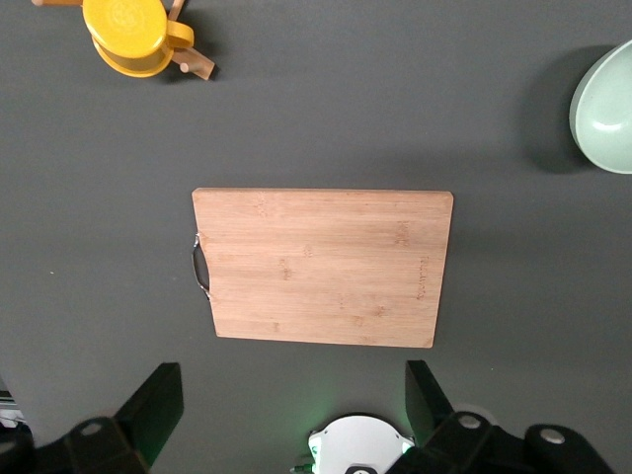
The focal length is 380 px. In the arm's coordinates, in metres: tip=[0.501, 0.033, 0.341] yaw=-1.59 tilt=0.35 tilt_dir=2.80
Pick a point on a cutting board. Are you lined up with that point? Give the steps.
Cutting board: pixel (324, 268)
Spot straight below the gripper: (341, 177)
Offset right in the image: about -0.023 m
Offset up in the image: about -0.123 m
Image right, in the arm's axes = (cos(yaw), sin(yaw)) = (cos(-1.59), sin(-1.59)) = (-0.019, -1.000)
Image up, in the arm's axes = (-sin(yaw), cos(yaw)) = (1.000, -0.019)
Move = offset right * image right + offset up * image up = -0.023 * (-0.019, -1.000) + (-0.123) * (1.000, -0.019) = (-0.123, 0.025) m
New position = tip + move = (0.501, 0.033) + (-0.123, 0.025) = (0.378, 0.058) m
Length of the move = sqrt((-0.123)^2 + 0.025^2) = 0.126 m
Lined up (within 0.02 m)? 0.126 >= 0.02, so no
